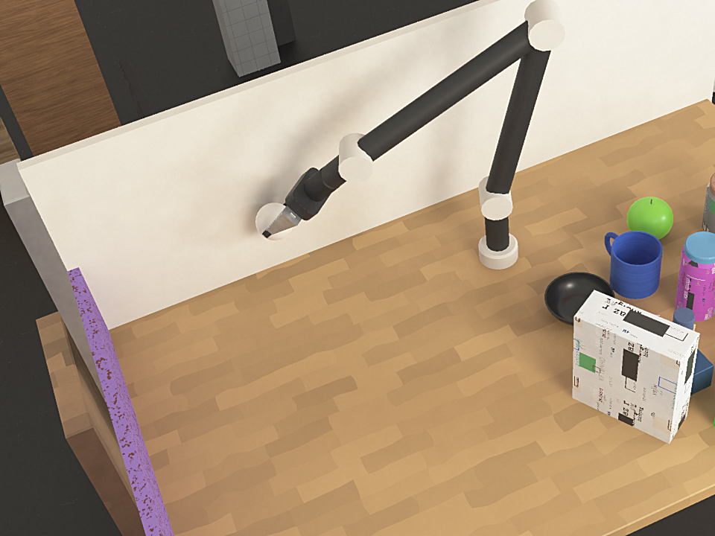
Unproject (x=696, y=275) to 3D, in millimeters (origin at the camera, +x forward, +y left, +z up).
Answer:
(1660, -538, -11)

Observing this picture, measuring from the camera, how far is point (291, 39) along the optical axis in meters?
4.037

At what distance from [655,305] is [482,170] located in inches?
17.23

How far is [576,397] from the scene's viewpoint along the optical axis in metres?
1.660

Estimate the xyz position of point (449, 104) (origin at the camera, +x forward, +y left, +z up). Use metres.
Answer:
(1.590, -0.140, 0.249)

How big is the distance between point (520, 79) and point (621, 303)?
37.7 centimetres

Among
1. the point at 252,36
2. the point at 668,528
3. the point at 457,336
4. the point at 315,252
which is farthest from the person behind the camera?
the point at 252,36

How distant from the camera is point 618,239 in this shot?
5.867ft

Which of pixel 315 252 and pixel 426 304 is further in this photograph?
pixel 315 252

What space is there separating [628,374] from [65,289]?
3.853 ft

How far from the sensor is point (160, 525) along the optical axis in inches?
56.69

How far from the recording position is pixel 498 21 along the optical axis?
1799 mm

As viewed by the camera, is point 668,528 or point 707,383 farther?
point 668,528

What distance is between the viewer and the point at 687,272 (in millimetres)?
1669

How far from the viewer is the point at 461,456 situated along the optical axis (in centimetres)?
162.1

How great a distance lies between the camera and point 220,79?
393.7 centimetres

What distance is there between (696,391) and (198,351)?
2.754ft
